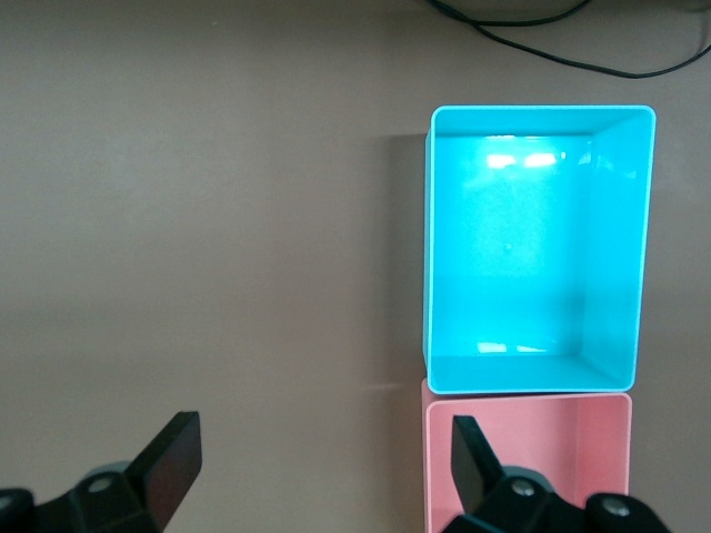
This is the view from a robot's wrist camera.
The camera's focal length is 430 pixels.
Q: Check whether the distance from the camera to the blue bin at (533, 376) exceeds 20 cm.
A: Yes
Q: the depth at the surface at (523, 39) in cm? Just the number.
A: 53.7
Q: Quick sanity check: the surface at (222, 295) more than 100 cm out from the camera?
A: No
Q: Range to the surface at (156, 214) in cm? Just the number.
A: 56.4
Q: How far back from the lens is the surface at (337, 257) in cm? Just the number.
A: 57.2
